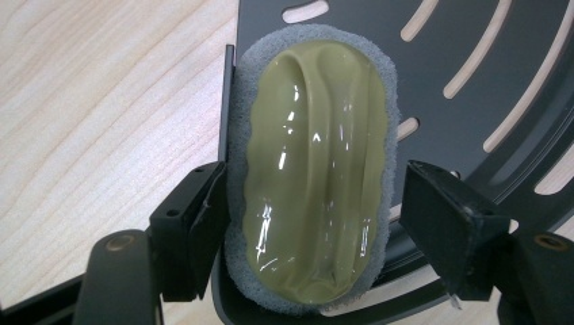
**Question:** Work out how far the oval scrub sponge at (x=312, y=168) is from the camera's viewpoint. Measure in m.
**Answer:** 0.113

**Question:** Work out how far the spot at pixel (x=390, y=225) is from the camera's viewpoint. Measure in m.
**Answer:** 0.171

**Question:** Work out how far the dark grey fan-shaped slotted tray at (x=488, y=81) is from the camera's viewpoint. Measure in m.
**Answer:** 0.167

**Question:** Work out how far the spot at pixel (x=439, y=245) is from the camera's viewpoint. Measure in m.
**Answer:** 0.080

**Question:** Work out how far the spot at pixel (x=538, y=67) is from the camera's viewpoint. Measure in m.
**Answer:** 0.169

